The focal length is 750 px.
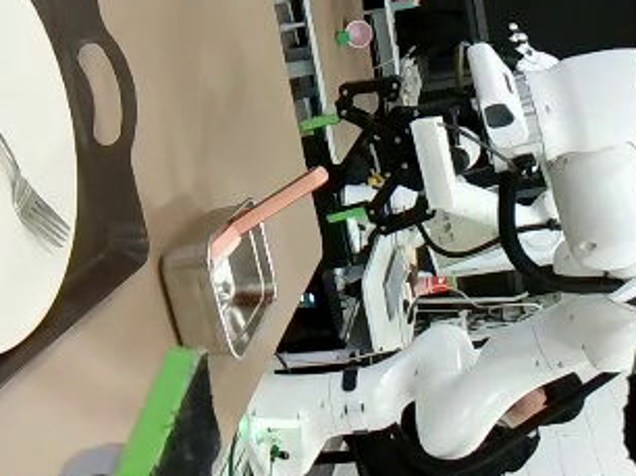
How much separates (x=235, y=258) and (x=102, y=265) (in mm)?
291

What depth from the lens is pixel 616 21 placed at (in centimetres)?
449.1

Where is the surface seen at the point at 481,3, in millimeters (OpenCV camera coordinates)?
(1033, -1500, 4598)

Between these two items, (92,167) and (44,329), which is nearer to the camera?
(44,329)

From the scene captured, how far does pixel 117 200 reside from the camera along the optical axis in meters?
0.609

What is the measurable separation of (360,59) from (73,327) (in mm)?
2427

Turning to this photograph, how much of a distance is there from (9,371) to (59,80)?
0.691ft

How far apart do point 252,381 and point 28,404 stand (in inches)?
17.60

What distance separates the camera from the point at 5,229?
17.98 inches

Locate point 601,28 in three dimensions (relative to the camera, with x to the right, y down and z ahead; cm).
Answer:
(183.1, -134.8, 452.5)

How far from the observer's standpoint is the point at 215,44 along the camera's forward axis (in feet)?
3.055

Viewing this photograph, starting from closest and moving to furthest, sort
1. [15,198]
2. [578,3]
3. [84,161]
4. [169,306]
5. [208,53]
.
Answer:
[15,198]
[84,161]
[169,306]
[208,53]
[578,3]

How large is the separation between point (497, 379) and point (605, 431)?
3141mm

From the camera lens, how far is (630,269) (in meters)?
0.722

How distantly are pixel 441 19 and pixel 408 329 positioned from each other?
8.032 ft

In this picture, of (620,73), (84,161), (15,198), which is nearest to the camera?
(15,198)

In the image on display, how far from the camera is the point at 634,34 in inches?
177.08

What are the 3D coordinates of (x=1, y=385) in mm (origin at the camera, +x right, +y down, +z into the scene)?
(-188, 90, 417)

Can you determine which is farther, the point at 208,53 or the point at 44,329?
the point at 208,53

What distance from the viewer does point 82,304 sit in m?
0.528

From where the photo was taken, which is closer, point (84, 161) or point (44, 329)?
point (44, 329)

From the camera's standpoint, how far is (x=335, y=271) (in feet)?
7.809

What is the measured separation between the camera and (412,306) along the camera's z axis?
3195mm
